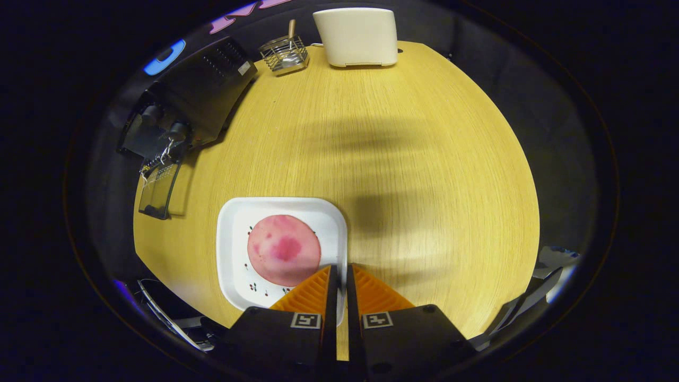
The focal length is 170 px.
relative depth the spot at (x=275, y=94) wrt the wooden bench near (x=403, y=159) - 7 cm
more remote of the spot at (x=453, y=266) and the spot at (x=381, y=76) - The spot at (x=381, y=76)
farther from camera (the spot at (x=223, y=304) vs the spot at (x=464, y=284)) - The spot at (x=223, y=304)
